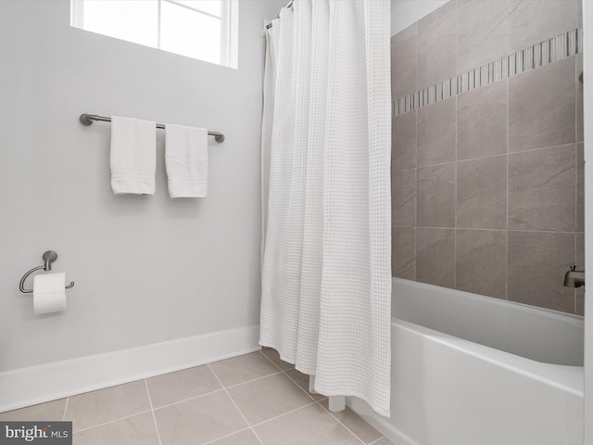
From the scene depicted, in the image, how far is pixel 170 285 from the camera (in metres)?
1.71

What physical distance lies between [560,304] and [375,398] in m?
0.97

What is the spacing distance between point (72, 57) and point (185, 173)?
0.73 meters

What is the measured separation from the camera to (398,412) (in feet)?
3.77

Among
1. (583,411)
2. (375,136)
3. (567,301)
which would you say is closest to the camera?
(583,411)

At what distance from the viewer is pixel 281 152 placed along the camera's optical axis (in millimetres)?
1646

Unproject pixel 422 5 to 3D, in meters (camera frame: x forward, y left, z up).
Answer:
(1.90, -0.79, 1.36)

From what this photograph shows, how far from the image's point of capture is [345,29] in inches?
49.4

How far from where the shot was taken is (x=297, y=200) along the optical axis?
4.80 feet

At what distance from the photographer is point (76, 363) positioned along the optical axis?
1.47 meters

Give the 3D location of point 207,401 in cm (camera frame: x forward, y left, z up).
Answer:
(141, 41, -83)

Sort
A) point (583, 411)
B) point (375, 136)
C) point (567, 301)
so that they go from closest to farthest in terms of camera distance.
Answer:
point (583, 411), point (375, 136), point (567, 301)

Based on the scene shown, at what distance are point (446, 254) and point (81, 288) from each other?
6.48 ft

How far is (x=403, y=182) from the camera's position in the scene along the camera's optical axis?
203cm

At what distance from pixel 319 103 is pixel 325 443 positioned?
54.6 inches

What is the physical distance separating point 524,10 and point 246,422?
2.26m

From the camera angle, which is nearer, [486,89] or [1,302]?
[1,302]

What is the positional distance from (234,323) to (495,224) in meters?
1.59

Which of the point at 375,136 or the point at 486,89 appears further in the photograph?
the point at 486,89

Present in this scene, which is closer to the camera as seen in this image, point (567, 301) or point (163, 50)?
point (567, 301)

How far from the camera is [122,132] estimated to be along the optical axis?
4.87ft

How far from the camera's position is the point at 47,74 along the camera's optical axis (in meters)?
1.40

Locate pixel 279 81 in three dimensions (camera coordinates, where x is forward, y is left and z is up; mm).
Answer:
(1679, 95, 782)
